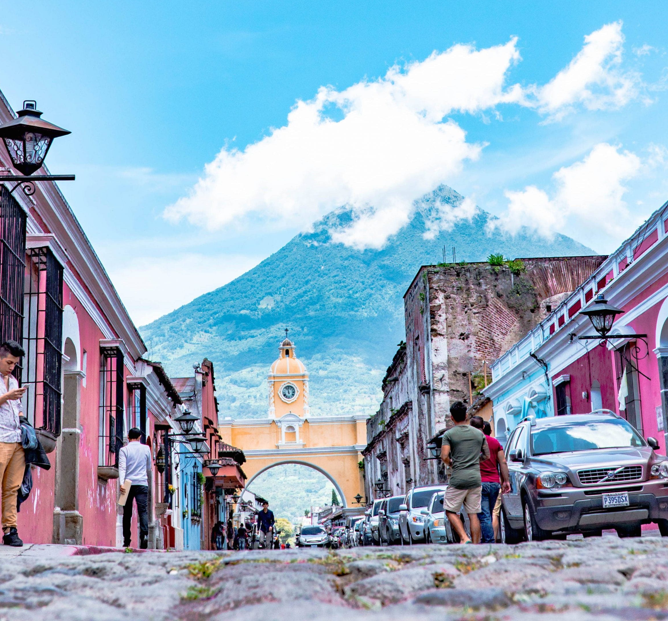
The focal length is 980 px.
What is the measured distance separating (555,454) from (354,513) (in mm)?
53966

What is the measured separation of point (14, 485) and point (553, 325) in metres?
15.0

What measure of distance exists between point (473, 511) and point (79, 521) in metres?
6.32

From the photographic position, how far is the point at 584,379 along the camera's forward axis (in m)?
19.5

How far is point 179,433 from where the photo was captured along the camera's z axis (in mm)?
28530

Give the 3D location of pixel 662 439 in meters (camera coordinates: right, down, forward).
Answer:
(5.03, 1.97, 15.01)

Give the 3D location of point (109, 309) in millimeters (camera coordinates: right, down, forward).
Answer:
(-4170, -26, 18192)

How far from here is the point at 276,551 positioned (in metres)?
7.01

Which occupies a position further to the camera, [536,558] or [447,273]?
[447,273]

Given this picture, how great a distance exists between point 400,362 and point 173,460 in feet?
48.3

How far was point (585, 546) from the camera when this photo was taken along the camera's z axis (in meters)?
6.51

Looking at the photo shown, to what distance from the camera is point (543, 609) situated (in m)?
3.43

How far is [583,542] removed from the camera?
7.29 meters

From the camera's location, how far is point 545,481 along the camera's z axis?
32.5 feet

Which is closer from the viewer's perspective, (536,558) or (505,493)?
(536,558)

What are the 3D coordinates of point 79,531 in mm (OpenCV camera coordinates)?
(-3580, 3119, 13765)

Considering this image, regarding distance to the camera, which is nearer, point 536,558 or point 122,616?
point 122,616

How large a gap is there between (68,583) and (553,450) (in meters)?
7.24

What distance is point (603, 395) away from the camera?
18338 mm

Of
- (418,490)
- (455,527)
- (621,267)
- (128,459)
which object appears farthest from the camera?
(418,490)

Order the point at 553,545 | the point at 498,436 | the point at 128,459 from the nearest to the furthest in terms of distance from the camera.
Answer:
the point at 553,545 → the point at 128,459 → the point at 498,436

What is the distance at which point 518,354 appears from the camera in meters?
25.1

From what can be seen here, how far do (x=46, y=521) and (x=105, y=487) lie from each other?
13.8ft
